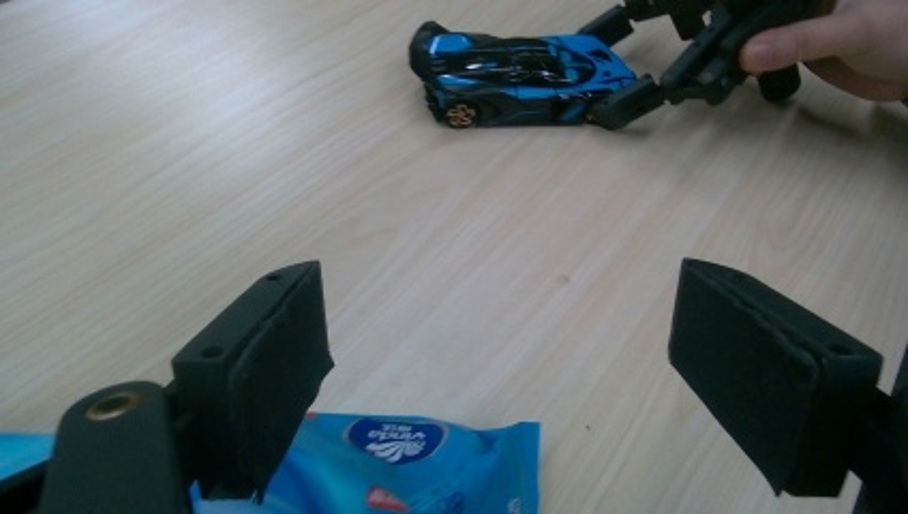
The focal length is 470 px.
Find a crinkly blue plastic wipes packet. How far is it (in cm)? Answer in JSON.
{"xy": [455, 476], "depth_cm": 15.2}
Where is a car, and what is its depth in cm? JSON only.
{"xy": [500, 80], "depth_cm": 28.5}
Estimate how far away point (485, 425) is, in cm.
20.4
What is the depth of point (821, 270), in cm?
25.5
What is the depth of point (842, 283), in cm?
25.1
